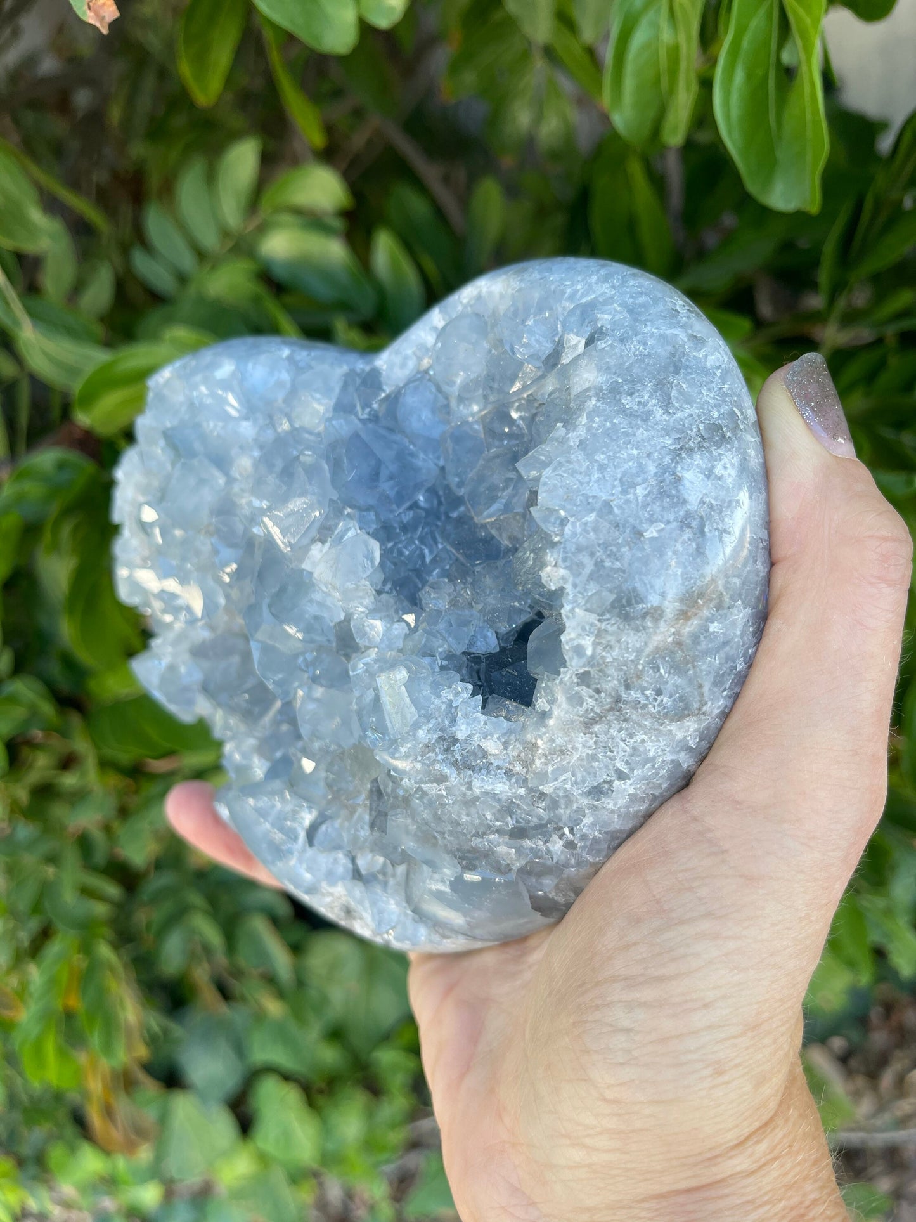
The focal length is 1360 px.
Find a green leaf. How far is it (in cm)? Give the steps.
Position in the image: (628, 210)
Opposite edges: (605, 137), (657, 275)
Size in the image = √((657 − 605)² + (275 − 137)²) = 147 px
True size ≈ 3.5 cm
Distance from the camera = focal length × true size ÷ size in the image = 1360 × 3.5 ÷ 147 = 32.4 cm
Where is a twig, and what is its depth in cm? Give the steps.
Position in the image: (424, 172)
Opposite edges: (380, 117), (464, 229)
Size in the image = √((464 − 380)² + (229 − 117)²) = 140 px
True size ≈ 4.0 cm
Distance from the camera = focal length × true size ÷ size in the image = 1360 × 4.0 ÷ 140 = 38.9 cm
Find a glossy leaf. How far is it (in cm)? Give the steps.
Position in the image: (121, 385)
Opposite edges: (81, 423), (175, 342)
Size in the image = √((175 − 81)² + (423 − 342)²) = 124 px
True size ≈ 2.7 cm
Distance from the camera = focal length × true size ÷ size in the image = 1360 × 2.7 ÷ 124 = 29.6 cm
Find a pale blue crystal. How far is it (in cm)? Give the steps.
Position in the image: (452, 591)
Opposite edges: (257, 851), (672, 288)
Size in the image = √((672 − 257)² + (851 − 288)²) = 699 px
True size ≈ 12.8 cm
Distance from the camera = focal length × true size ÷ size in the image = 1360 × 12.8 ÷ 699 = 24.9 cm
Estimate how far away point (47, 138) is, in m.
0.381
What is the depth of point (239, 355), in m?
0.278
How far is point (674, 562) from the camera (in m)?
0.229
